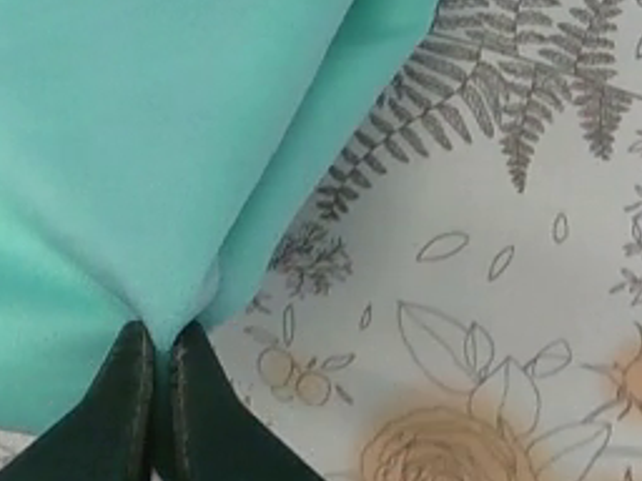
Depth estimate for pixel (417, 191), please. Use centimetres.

23.8 cm

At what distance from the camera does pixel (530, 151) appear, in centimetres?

23.3 cm

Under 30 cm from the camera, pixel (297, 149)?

Yes

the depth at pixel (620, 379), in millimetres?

230 mm

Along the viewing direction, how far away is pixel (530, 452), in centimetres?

23.3 cm

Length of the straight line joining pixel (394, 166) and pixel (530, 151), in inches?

1.2 in

